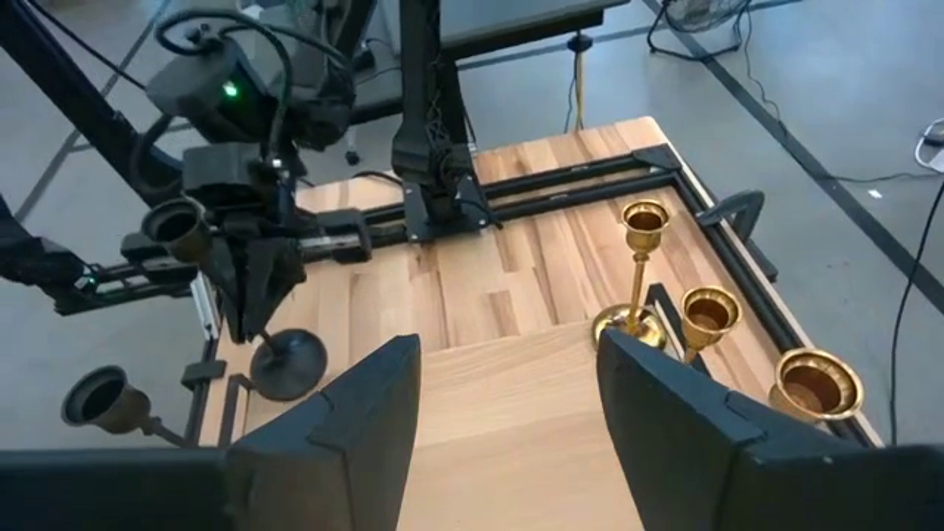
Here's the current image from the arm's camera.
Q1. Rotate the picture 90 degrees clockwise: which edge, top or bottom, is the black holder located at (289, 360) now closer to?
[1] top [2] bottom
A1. [1]

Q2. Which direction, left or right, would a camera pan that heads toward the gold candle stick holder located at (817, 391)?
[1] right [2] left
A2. [1]

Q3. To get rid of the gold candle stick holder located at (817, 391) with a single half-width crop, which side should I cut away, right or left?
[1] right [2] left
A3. [1]

